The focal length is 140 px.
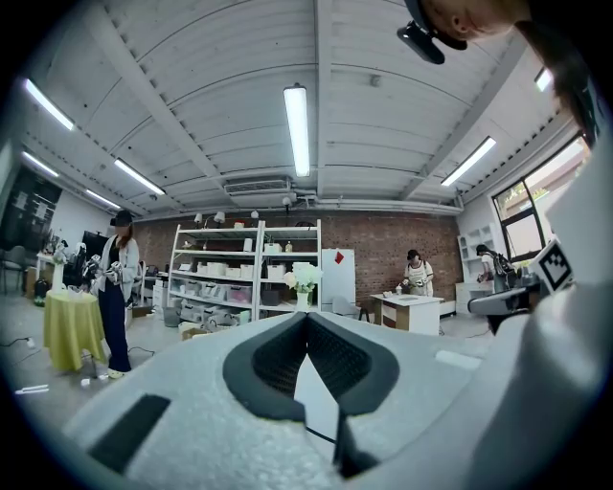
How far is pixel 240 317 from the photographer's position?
6.203 feet

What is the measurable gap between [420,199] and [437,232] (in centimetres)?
94.4

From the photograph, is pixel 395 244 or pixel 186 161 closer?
pixel 186 161

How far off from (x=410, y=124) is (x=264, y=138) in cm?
203.5

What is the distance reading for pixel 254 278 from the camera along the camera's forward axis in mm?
2189

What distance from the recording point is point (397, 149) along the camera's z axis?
1829mm

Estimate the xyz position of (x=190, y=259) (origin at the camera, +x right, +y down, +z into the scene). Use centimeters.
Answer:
(-278.5, 43.6, 288.8)

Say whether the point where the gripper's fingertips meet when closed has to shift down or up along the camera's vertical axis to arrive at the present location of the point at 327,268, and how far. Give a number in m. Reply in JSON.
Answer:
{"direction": "down", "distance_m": 0.366}

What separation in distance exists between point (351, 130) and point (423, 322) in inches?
103.25

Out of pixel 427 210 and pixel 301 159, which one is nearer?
pixel 301 159

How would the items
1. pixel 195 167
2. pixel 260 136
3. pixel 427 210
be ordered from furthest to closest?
pixel 427 210 > pixel 195 167 > pixel 260 136

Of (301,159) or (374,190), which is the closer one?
(301,159)

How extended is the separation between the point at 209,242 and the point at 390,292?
3.870 m

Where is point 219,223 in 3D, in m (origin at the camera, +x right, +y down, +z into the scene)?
(-1.776, -0.373, 2.679)

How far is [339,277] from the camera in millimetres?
2173

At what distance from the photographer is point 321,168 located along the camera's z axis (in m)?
2.209

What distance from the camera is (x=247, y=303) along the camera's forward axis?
210.0 cm

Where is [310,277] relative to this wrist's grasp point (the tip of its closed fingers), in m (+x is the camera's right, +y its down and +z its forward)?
(0.010, 0.111, 0.545)

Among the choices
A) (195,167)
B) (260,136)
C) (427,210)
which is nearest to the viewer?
(260,136)

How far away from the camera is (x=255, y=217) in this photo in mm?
2574

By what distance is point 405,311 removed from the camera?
1439 millimetres

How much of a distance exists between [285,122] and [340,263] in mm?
2162

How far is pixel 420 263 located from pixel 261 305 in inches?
114.89

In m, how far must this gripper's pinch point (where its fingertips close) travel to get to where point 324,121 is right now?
1.944

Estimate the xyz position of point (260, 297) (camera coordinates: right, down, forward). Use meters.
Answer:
(-0.745, 0.887, 2.157)

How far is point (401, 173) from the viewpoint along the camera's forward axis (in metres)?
2.222

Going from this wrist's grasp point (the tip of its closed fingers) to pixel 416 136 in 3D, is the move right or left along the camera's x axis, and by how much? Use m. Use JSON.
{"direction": "right", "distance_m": 1.576}
